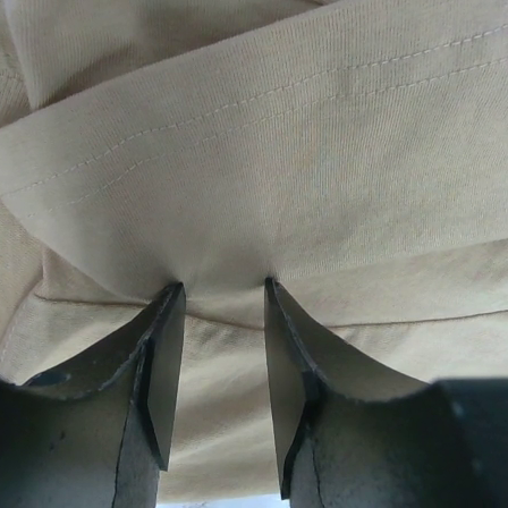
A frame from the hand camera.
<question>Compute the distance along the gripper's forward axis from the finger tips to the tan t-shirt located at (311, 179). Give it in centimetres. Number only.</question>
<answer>1.8</answer>
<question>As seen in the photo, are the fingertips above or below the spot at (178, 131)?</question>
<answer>below</answer>
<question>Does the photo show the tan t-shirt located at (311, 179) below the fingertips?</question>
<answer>no</answer>
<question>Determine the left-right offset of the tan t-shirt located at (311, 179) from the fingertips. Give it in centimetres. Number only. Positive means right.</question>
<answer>2.7</answer>
